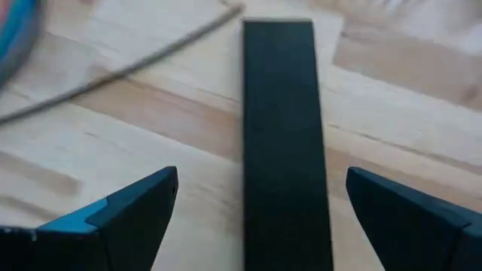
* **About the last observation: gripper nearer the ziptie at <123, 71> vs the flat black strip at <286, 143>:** flat black strip
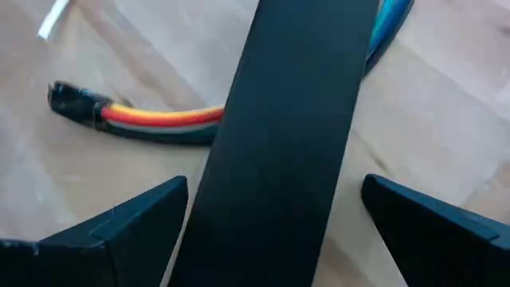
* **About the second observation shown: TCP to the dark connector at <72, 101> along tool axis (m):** 0.035
